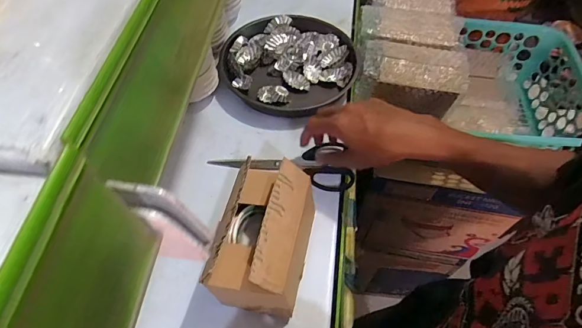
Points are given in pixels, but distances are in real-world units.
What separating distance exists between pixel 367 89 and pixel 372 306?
3.453ft

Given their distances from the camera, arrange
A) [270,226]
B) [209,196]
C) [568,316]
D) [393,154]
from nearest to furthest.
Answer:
[568,316], [270,226], [393,154], [209,196]

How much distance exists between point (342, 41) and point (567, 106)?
49.9 cm

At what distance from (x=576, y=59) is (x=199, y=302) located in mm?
814

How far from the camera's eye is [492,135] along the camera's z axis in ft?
2.10

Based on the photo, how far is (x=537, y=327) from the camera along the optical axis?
27.1 centimetres

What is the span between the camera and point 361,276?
1.28 m

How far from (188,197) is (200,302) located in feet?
0.47

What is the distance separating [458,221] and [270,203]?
64.8cm

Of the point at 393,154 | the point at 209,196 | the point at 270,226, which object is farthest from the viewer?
the point at 209,196

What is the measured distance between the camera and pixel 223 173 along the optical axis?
0.51 m

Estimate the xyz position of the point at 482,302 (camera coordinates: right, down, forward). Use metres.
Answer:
(0.186, 0.134, 0.363)

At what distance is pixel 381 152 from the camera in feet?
1.32

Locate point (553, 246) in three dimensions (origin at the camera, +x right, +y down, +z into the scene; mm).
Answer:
(201, 63, 287)

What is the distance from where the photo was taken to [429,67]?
0.59m

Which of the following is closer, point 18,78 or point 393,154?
point 18,78

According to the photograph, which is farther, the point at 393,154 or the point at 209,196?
the point at 209,196

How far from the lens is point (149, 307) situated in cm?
42.8

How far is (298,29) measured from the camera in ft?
2.12

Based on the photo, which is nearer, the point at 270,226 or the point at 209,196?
the point at 270,226

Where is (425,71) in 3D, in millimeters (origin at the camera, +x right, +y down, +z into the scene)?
(210, -144, 586)

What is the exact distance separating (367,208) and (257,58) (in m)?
0.45

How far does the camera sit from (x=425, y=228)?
91.0cm
